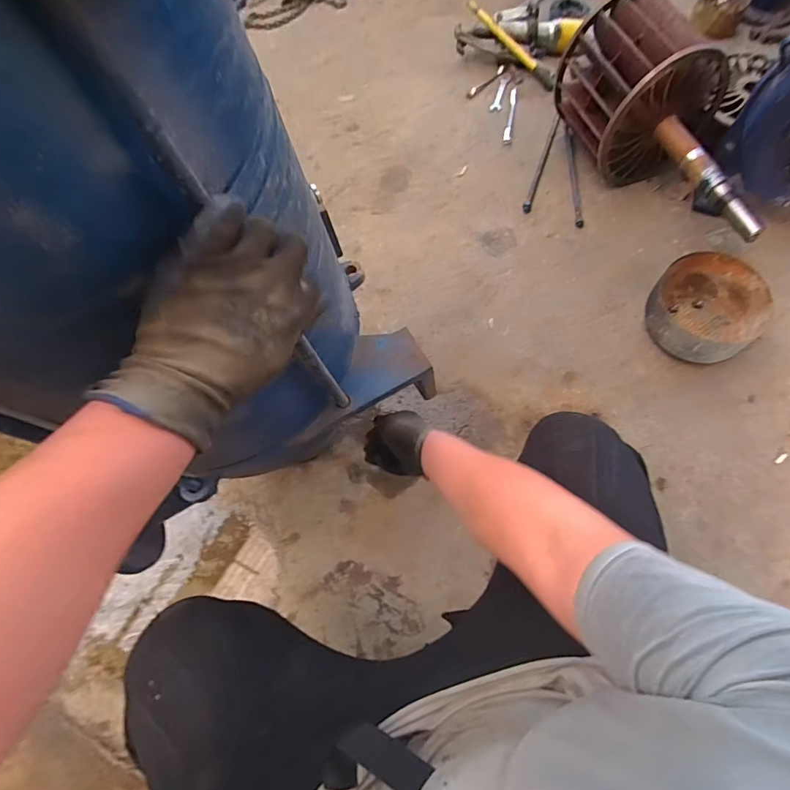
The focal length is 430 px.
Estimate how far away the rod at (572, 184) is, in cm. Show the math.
Edge pixels: (568, 128), (579, 229)
Physical span ≈ 29.7 cm
Apparent span = √((579 - 568)² + (229 - 128)²) = 102 px
Distance from the camera = focal length × physical span / apparent span = 430 × 29.7 / 102 = 125.2 cm
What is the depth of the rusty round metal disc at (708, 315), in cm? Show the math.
Edge pixels: (645, 306), (772, 306)
Physical span ≈ 30.9 cm
Apparent span = 772 - 645 = 127 px
Distance from the camera = focal length × physical span / apparent span = 430 × 30.9 / 127 = 104.6 cm
